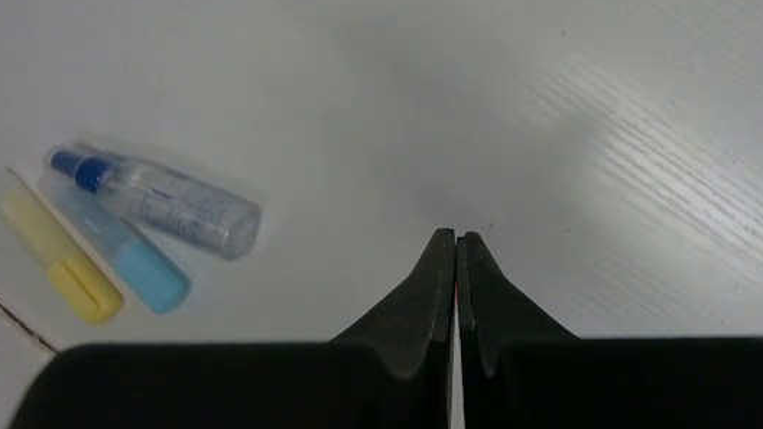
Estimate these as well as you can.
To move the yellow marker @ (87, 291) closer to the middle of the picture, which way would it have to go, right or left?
right
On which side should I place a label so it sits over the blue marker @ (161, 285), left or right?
left
